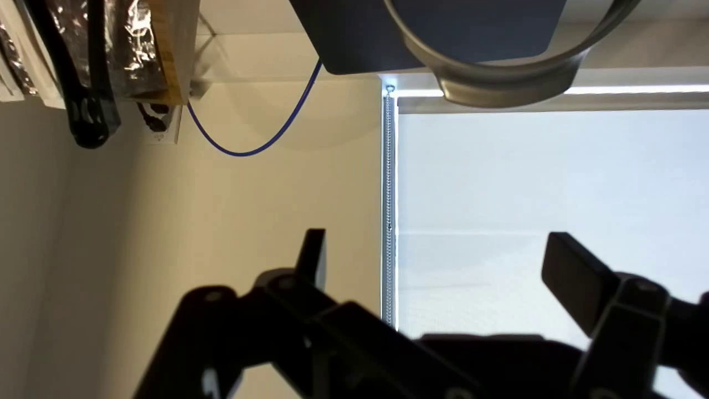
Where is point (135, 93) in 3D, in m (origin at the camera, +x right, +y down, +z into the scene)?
(-0.154, -0.075, 0.283)

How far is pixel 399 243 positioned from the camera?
834 millimetres

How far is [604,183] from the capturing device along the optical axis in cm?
83.3

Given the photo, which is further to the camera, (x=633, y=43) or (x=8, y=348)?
(x=633, y=43)

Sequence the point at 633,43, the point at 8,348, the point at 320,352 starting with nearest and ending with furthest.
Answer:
the point at 320,352
the point at 8,348
the point at 633,43

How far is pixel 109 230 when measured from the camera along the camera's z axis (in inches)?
31.46

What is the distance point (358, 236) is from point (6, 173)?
0.623 metres

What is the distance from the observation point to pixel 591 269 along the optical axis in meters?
0.128

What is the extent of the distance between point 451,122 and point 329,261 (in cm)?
40.1

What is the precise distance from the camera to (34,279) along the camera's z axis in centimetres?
76.3

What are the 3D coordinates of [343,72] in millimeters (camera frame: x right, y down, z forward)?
(-13, -125, 394)

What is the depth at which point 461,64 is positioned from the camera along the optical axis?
0.187 metres

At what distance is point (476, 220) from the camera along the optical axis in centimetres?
83.3

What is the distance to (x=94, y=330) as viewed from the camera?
2.498 feet

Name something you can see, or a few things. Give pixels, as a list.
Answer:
- window blind [554,183]

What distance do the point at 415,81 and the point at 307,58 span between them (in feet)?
0.768

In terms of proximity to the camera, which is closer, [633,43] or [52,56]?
[52,56]

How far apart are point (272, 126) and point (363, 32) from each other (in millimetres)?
517
